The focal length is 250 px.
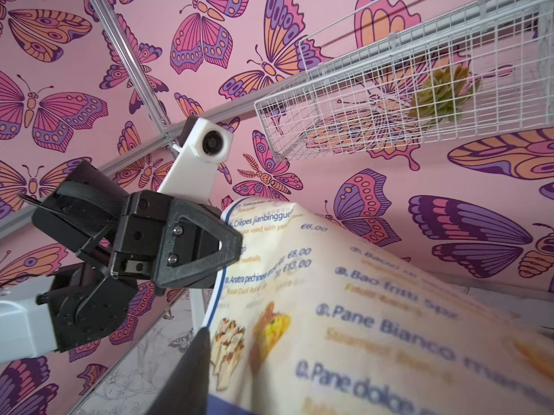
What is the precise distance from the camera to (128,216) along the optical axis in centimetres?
18.4

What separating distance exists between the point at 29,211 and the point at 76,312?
0.45 meters

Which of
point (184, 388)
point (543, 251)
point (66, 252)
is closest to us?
point (184, 388)

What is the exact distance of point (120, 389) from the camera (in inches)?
21.37

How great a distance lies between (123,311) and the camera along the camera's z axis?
24.9 cm

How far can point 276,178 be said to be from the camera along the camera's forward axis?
0.64 metres

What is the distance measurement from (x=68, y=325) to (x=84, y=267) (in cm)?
5.1

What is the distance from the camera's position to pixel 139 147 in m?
0.68

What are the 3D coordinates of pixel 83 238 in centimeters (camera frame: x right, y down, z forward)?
(-18.1, 2.7, 22.0)

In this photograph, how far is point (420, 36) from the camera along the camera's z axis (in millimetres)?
318

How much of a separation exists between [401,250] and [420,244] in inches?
1.58

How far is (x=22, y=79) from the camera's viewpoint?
506mm

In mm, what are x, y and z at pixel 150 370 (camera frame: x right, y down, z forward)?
(-288, 342, 555)

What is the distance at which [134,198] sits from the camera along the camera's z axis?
0.617ft

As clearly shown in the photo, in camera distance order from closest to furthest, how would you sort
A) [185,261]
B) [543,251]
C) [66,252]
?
[185,261], [543,251], [66,252]

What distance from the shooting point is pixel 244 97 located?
0.52 metres

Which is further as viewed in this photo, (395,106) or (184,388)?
(395,106)

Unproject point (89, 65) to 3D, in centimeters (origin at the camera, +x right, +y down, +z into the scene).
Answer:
(-49.0, -34.7, 60.2)

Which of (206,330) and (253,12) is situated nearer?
(206,330)

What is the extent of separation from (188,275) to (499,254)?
0.52 m

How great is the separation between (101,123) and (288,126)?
507mm

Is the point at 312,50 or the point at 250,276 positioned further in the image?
the point at 312,50

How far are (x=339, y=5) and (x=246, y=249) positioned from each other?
15.44 inches
